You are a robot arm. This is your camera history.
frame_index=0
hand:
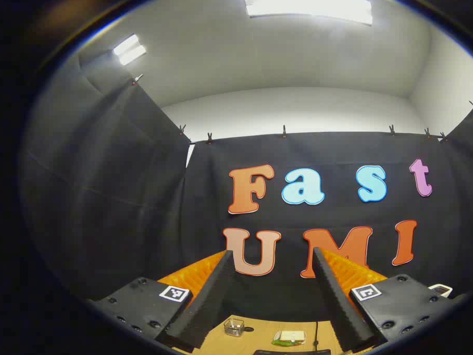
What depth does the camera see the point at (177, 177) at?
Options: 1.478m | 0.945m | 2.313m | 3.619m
0.945m
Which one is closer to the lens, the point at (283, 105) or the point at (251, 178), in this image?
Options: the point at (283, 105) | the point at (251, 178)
the point at (251, 178)
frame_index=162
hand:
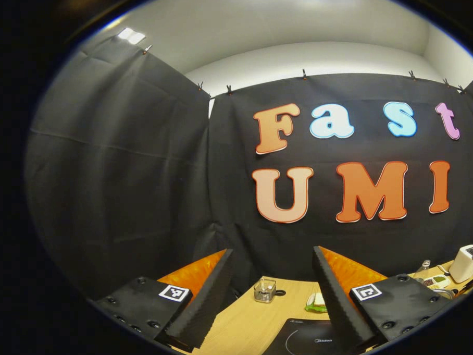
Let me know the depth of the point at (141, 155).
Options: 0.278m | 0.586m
0.586m
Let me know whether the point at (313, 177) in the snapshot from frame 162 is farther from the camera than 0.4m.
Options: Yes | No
Yes
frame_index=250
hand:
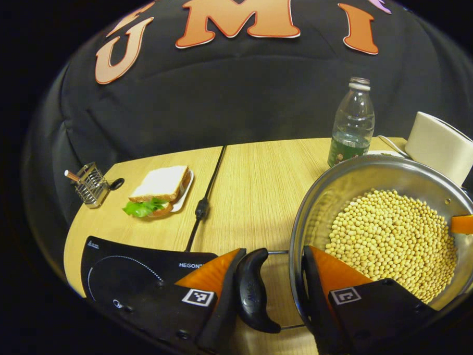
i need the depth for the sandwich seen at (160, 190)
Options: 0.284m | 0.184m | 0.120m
0.284m
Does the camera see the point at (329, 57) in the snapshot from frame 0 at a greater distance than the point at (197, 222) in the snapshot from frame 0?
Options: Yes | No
Yes
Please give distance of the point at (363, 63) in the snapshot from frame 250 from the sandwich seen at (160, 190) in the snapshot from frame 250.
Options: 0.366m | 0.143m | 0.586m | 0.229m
0.586m
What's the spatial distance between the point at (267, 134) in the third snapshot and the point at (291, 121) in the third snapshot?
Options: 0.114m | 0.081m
0.081m
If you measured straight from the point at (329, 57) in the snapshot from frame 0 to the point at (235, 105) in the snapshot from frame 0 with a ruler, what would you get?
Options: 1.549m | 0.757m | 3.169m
1.549m
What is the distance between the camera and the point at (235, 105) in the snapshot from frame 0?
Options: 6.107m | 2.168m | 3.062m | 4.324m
2.168m
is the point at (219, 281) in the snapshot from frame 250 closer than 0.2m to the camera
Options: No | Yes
Yes
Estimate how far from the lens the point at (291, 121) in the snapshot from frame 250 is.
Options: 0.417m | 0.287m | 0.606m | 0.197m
0.417m
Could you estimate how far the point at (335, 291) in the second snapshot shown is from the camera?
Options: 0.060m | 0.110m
0.060m
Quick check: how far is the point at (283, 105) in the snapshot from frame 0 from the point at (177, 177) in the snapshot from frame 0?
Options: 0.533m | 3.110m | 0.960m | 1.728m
1.728m
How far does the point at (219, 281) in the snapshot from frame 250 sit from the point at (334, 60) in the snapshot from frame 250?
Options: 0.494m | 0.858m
0.494m
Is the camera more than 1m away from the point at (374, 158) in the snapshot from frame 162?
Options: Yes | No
No
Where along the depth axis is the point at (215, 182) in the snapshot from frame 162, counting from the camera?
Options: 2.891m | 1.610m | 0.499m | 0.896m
0.896m
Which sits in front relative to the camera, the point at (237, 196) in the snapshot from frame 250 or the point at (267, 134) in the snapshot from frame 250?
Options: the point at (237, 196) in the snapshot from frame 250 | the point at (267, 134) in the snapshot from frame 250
the point at (237, 196) in the snapshot from frame 250
